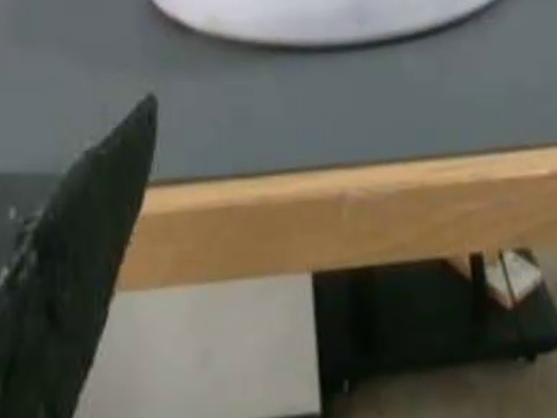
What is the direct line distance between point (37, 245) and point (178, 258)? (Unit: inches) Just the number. 6
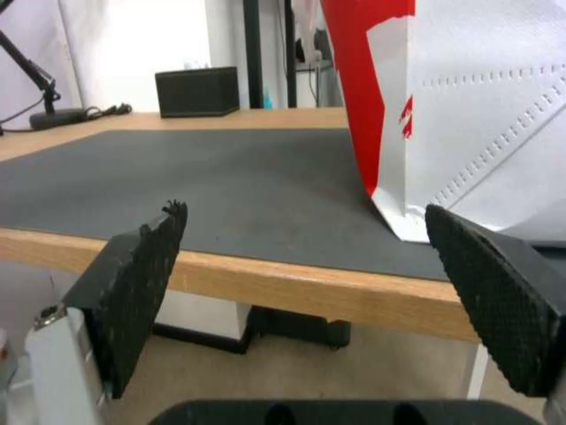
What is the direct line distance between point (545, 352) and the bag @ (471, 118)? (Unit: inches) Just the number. 7
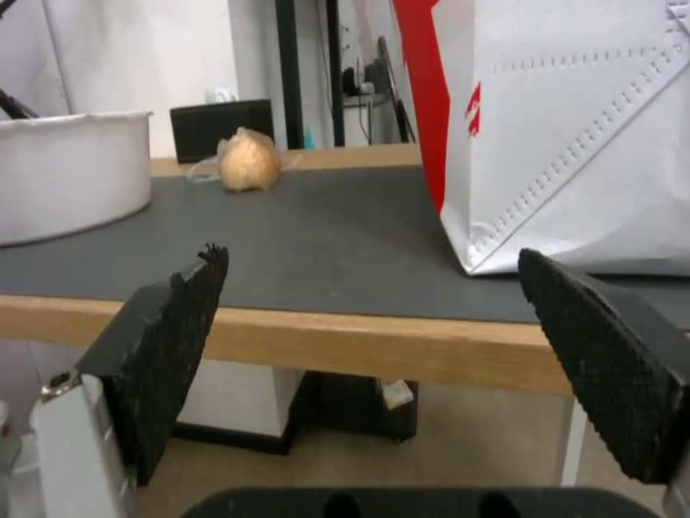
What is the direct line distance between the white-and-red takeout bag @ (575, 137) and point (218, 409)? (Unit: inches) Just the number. 50
